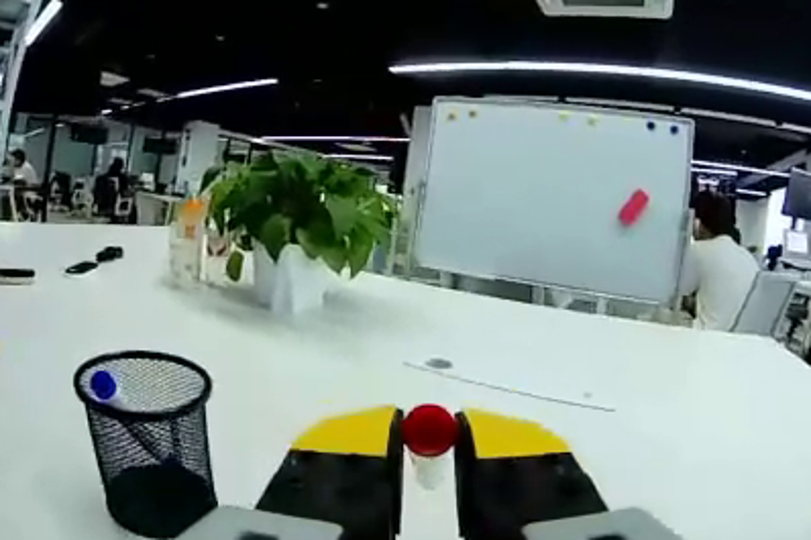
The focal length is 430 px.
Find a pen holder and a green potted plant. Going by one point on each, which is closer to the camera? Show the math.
Pen holder: at (147, 400), depth ≈ 22.5 cm
Green potted plant: at (310, 217), depth ≈ 70.3 cm
Comparison: 22.5 < 70.3
Answer: pen holder
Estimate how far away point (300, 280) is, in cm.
76.0
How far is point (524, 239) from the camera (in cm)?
136.2
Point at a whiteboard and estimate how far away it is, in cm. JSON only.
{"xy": [532, 182], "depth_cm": 134.8}
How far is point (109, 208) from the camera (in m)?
4.646
